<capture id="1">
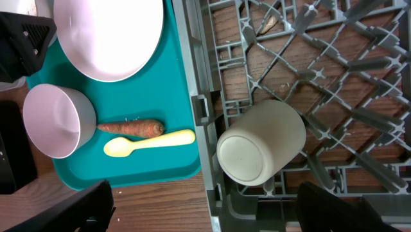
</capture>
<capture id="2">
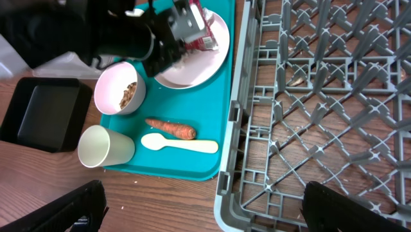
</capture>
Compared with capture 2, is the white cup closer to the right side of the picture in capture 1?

Yes

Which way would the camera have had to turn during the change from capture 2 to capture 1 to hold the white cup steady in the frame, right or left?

Right

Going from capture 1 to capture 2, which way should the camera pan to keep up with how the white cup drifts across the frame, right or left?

Left

